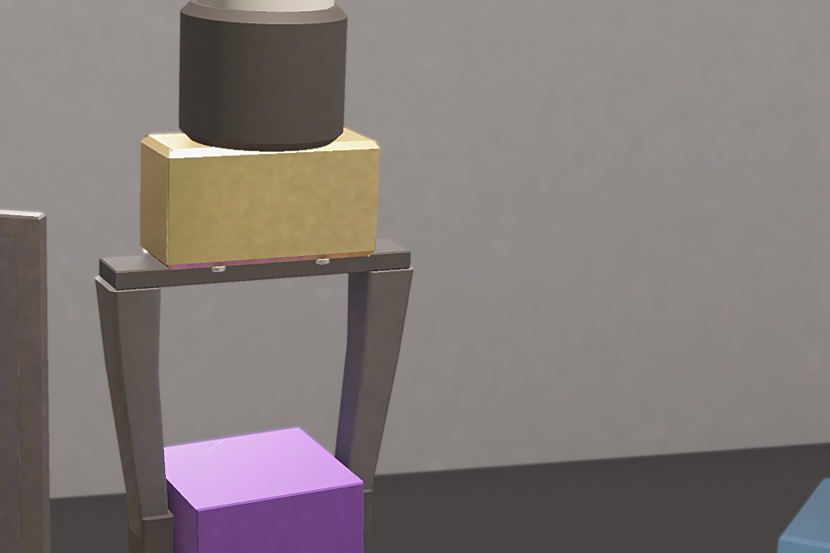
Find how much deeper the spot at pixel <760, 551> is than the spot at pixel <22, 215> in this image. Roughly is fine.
3.3 metres
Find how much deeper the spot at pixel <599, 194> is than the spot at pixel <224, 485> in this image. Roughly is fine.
3.8 metres
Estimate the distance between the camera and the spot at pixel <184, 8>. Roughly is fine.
0.6 metres
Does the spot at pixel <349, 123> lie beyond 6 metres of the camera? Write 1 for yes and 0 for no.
0
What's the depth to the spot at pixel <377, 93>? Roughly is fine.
4.2 metres
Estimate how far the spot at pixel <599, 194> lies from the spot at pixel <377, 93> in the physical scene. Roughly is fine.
0.6 metres
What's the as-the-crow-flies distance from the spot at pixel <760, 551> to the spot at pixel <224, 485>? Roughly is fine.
3.6 metres
